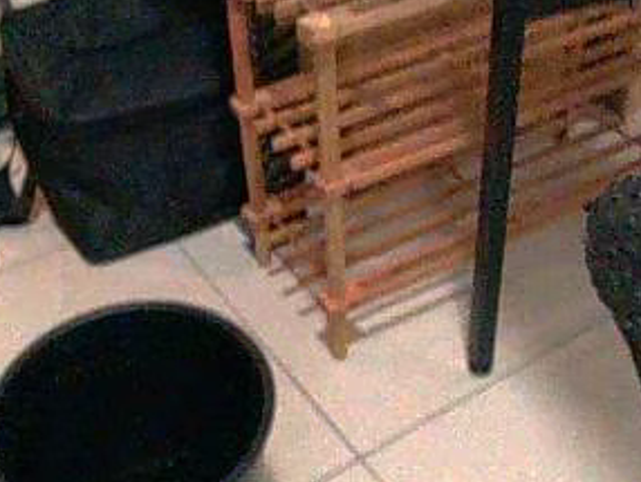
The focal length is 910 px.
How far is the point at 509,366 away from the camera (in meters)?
1.059

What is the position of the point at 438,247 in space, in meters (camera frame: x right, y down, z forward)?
(0.137, 0.006, 1.103)

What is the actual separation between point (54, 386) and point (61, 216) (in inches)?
18.32

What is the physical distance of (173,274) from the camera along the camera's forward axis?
1209mm

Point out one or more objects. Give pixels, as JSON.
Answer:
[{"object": "black rubbish bin", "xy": [131, 469]}]

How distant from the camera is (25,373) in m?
0.792

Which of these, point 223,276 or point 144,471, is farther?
point 223,276

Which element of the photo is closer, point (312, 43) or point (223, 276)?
point (312, 43)

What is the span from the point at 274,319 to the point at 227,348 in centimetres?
32.6

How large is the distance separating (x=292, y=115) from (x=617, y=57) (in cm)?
41.6

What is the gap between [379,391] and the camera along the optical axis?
1046 mm

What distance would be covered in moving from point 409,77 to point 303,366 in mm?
355

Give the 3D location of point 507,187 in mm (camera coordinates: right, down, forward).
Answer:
(181, -54, 904)

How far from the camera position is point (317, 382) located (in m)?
1.058

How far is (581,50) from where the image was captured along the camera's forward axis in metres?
1.105

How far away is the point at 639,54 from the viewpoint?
1099 mm

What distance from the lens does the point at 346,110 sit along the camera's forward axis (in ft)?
3.340
